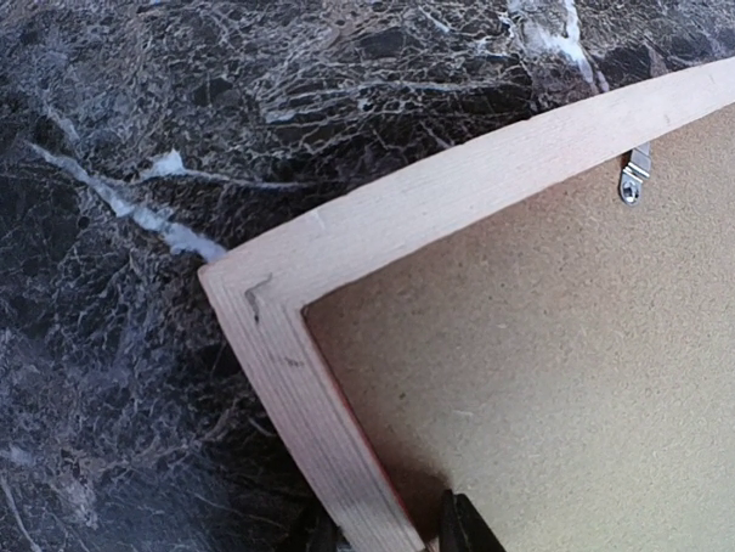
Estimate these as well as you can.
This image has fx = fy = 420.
Tell me the distance from the viewpoint to the metal clip seen at (635,173). (in inches) Number only.
Answer: 4.0
Which direction along the image's vertical axis must the gripper shift to point at the metal clip seen at (635,173)?
Answer: up
Relative to my gripper, is the metal clip seen at (635,173) on the left or the right?
Answer: right
